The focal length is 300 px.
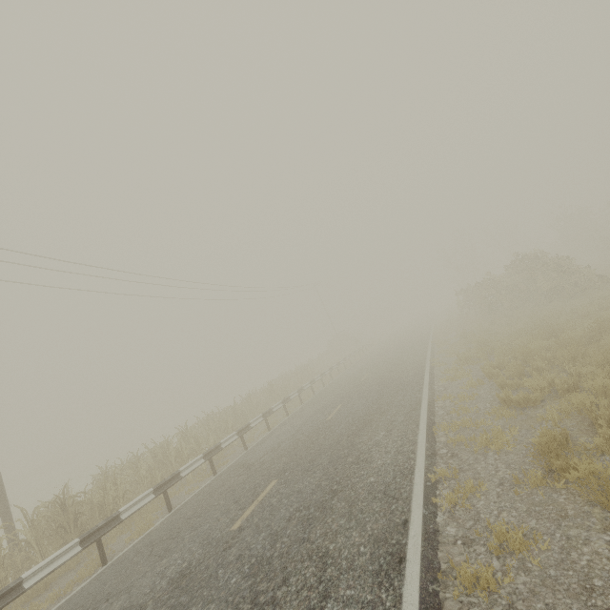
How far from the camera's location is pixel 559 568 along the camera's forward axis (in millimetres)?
3096

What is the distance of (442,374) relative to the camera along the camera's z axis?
12.2 m

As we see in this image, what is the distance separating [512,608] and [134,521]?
426 inches

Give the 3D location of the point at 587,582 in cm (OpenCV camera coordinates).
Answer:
(266, 261, 287)

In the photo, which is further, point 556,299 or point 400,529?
point 556,299

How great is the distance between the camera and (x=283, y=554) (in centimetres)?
464

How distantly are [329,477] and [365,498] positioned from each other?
1463mm

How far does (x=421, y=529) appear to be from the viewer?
4.18m

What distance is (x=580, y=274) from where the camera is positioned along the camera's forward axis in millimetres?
16219

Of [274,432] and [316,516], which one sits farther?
[274,432]

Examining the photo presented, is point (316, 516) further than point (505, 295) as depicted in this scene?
No

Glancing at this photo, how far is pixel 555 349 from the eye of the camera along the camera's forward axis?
909 cm

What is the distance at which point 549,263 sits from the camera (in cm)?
1684

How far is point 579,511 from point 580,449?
4.59 ft

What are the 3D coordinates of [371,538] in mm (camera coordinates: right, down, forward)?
(939, 3304, 4324)

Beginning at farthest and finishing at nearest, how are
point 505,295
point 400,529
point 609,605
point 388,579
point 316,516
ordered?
point 505,295, point 316,516, point 400,529, point 388,579, point 609,605

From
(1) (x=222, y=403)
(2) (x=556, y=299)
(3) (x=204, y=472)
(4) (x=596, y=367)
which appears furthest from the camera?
(1) (x=222, y=403)

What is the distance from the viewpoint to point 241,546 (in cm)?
527

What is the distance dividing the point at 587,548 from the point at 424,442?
3.57 m

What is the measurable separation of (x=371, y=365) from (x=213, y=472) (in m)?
13.1

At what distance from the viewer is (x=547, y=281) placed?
17.0 meters
